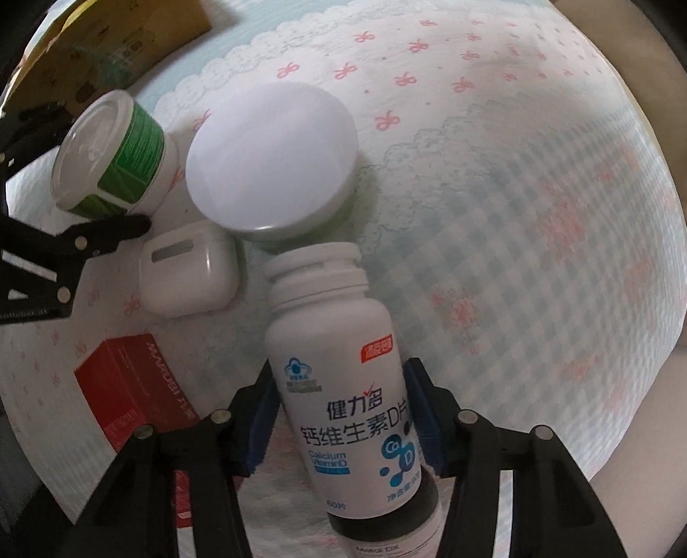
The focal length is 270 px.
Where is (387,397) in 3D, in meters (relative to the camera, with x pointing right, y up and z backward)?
(0.014, -0.037, -0.078)

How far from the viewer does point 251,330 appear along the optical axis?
0.370ft

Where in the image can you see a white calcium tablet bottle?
(341, 383)

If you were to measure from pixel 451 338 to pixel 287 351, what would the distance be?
3.03 inches

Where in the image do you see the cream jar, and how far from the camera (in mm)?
(271,157), 82 mm

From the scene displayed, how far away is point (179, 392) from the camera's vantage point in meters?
0.107

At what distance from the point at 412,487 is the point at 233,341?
9.6 centimetres

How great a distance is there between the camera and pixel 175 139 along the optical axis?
11.9 cm

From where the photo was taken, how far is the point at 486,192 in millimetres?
121

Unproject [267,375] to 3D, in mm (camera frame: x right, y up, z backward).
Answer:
(-29, -37, -96)

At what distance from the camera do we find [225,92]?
0.122 metres

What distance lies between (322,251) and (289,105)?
0.057 meters

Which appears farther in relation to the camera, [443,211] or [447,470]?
[443,211]

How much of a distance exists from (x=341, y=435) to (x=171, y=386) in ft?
0.289

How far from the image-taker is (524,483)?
0.155ft

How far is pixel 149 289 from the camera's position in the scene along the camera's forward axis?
4.08 inches

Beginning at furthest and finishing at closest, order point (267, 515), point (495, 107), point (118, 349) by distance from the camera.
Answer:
point (495, 107)
point (267, 515)
point (118, 349)

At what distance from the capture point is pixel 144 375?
0.300 feet

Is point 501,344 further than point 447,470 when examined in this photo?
Yes
